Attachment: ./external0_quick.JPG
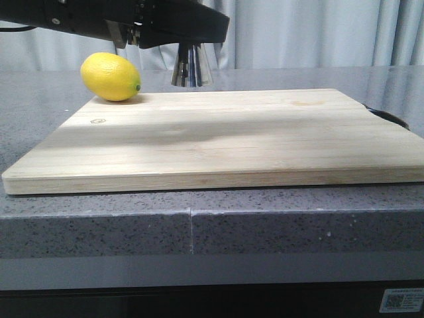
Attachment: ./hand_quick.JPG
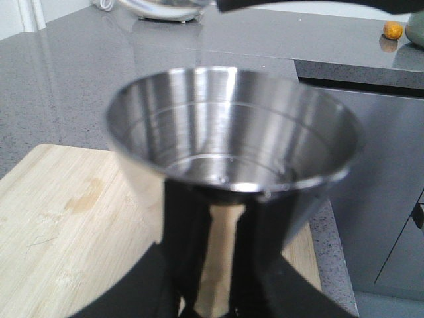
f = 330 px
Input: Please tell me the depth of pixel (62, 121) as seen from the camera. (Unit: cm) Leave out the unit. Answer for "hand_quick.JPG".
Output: 42.9
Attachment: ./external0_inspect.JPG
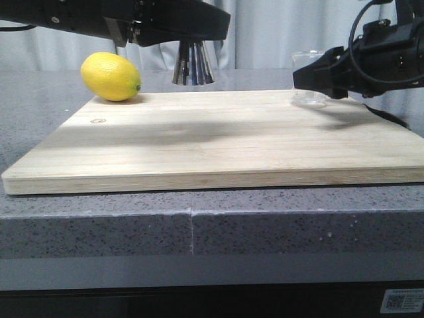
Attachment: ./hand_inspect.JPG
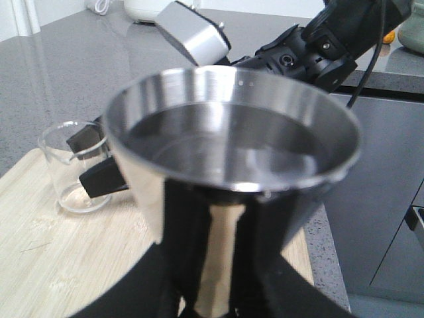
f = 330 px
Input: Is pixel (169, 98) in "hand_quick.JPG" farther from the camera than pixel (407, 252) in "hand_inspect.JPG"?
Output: no
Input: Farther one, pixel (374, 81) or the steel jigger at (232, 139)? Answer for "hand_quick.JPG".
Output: pixel (374, 81)
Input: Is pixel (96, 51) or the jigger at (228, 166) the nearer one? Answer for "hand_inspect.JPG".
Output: jigger at (228, 166)
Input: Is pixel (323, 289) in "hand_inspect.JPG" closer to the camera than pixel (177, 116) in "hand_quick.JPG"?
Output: no
